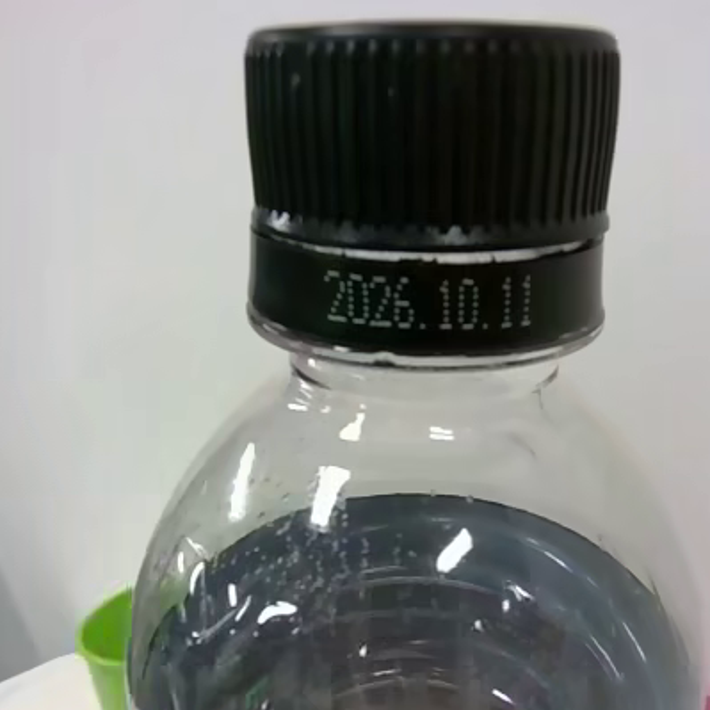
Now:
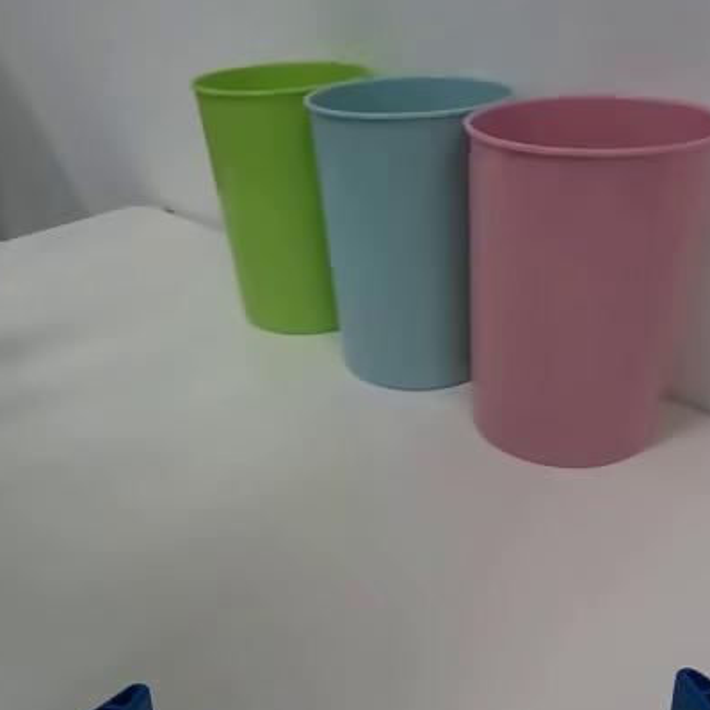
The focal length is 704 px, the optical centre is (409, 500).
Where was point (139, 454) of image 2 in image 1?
out of view
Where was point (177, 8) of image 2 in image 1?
[106, 486]
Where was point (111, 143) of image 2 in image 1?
[48, 591]
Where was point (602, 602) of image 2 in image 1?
out of view
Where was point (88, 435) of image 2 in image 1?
out of view
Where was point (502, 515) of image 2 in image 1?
out of view
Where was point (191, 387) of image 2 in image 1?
out of view
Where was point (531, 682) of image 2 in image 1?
out of view
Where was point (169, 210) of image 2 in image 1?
hidden
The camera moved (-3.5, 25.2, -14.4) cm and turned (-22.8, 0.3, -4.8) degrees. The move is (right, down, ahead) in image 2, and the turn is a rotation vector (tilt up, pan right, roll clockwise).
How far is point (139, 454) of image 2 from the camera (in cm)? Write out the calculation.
Match in image 1: out of view, so can't triangulate
Depth by eye ≈ 55.7 cm
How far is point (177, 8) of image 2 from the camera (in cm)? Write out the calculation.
Match in image 1: (106, 486)
Lens distortion: too large to triangulate
Depth by eye ≈ 80.3 cm
